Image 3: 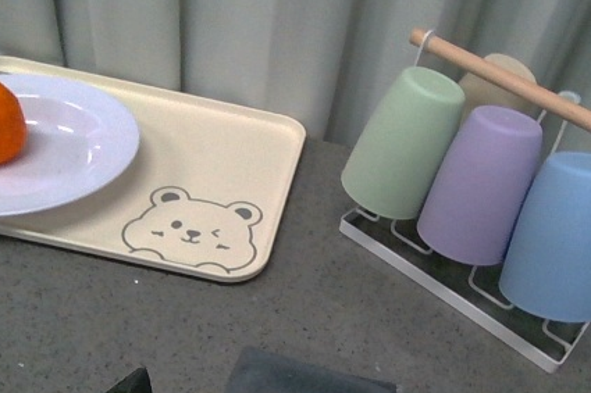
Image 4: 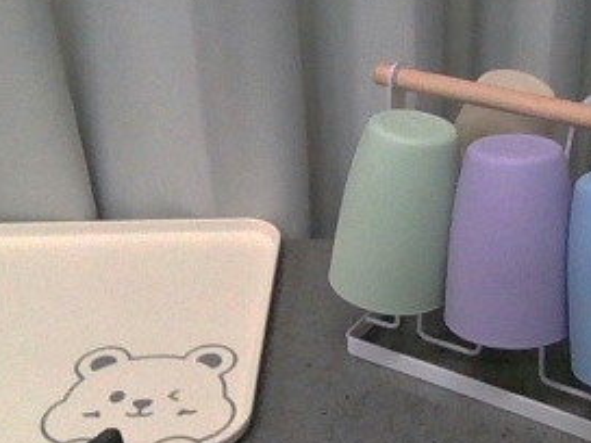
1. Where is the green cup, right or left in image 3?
Right.
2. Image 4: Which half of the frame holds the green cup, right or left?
Right.
